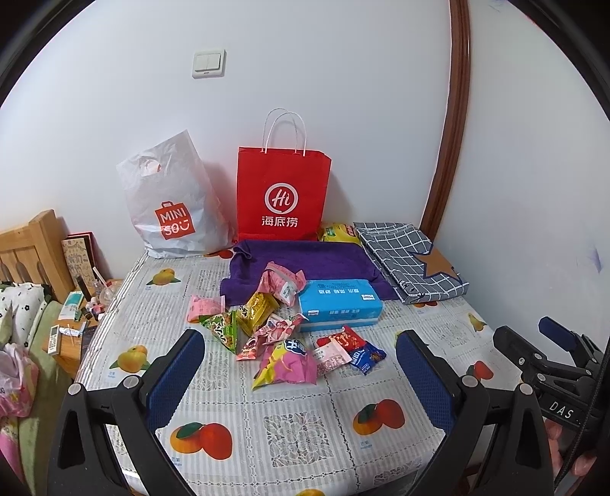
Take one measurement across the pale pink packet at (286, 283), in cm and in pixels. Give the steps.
Real size ~ 7.2 cm
Edges: (263, 272), (300, 291)
Size in the image = sqrt((300 - 263)**2 + (291 - 272)**2) = 42 px
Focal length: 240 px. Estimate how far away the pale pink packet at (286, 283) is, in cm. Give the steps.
Distance from the camera = focal length * real size / size in the image = 240 * 7.2 / 42 = 41.1 cm
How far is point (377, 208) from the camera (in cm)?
77.3
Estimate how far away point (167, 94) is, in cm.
43.6
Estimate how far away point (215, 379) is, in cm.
30.0
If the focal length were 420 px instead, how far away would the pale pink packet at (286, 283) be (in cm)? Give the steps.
Distance from the camera = focal length * real size / size in the image = 420 * 7.2 / 42 = 72.0 cm
